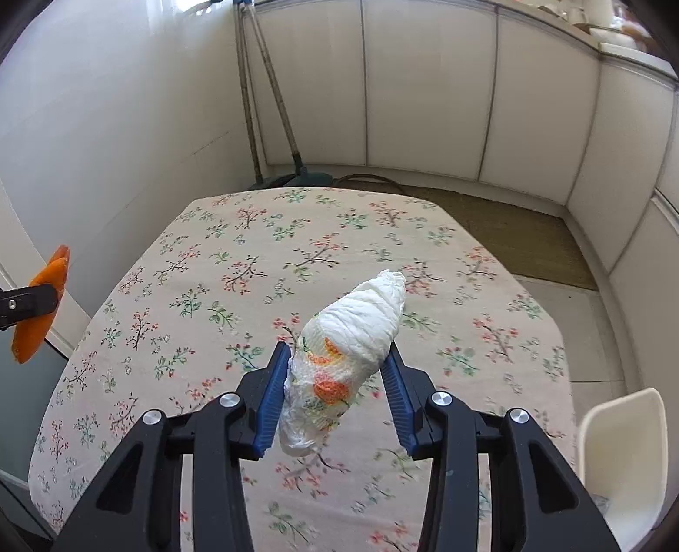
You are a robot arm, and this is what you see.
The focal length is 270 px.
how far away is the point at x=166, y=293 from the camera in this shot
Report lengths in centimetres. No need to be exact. 29cm
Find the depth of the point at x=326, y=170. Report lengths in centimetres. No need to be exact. 95cm
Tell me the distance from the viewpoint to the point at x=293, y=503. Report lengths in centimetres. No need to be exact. 14cm
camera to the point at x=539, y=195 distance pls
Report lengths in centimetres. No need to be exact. 76cm
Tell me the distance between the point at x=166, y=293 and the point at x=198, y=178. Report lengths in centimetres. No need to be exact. 47cm
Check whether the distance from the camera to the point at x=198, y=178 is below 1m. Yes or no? yes
